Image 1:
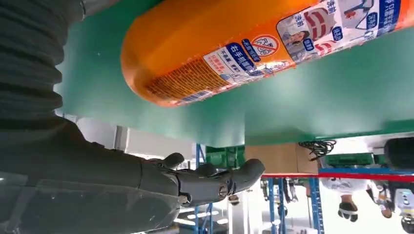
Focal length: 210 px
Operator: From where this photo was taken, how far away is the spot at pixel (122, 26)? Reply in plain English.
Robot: The camera sees the spot at pixel (122, 26) at a depth of 0.193 m.
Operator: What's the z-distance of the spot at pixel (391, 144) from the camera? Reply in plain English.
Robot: Measured from the camera, the spot at pixel (391, 144) is 0.690 m away.
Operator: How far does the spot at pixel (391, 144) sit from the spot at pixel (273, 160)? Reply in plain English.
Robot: The distance of the spot at pixel (273, 160) from the spot at pixel (391, 144) is about 0.384 m.
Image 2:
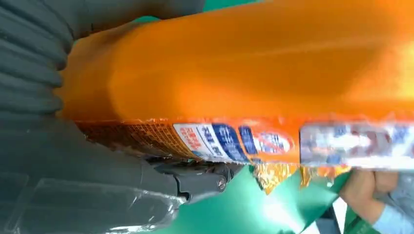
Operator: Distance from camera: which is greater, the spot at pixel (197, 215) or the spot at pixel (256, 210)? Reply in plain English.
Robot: For the spot at pixel (197, 215) versus the spot at pixel (256, 210), the deeper object is the spot at pixel (256, 210).
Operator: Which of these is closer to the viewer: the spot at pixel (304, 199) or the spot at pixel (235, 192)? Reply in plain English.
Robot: Looking at the spot at pixel (304, 199) and the spot at pixel (235, 192), the camera sits closer to the spot at pixel (235, 192).
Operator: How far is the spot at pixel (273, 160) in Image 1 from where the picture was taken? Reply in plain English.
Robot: Seen from the camera, the spot at pixel (273, 160) in Image 1 lies at a depth of 0.726 m.
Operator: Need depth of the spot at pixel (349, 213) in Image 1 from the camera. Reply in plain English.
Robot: The camera sees the spot at pixel (349, 213) in Image 1 at a depth of 1.916 m.
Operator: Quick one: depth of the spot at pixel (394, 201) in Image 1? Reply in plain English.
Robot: Relative to the camera, the spot at pixel (394, 201) in Image 1 sits at a depth of 2.413 m.
